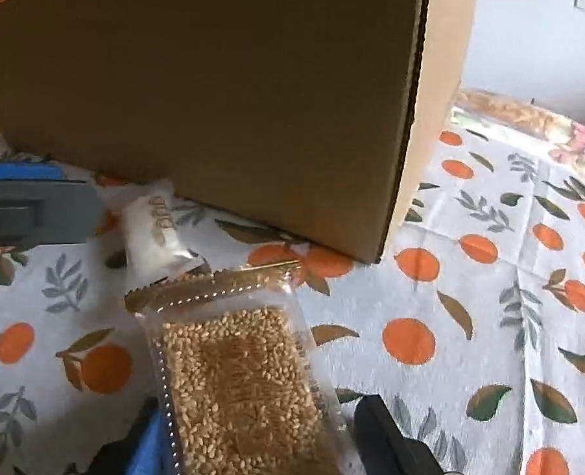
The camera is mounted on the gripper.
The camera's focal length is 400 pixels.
**Question:** Which is nearer to the camera, would you say: the surface at [150, 132] or the surface at [493, 423]?
**Answer:** the surface at [493, 423]

**Question:** Give me the difference in range between the surface at [547, 89] and the surface at [253, 106], the first being farther.
**Answer:** 53.9 inches

**Question:** What is the direct line distance between the orange-print tablecloth located at [501, 329] and the white wrapped snack located at [155, 238]?
**Answer:** 5.9 inches

**Question:** Tell me how far into the scene the white wrapped snack located at [155, 238] sits, measured from the camera.
**Answer:** 6.3 inches

**Question:** How far apart, point to point, are the surface at [39, 167] and the surface at [547, 89]?
**Answer:** 79.3 inches

**Question:** Distance from camera to the orange-print tablecloth located at [501, 329]: does it exceed 10 inches?
**Answer:** nope

**Question:** The surface at [256, 289] — depth?
**Answer:** 5.3 inches

**Question:** How far back from the lens is the surface at [322, 334]?
**Answer:** 5.6 inches

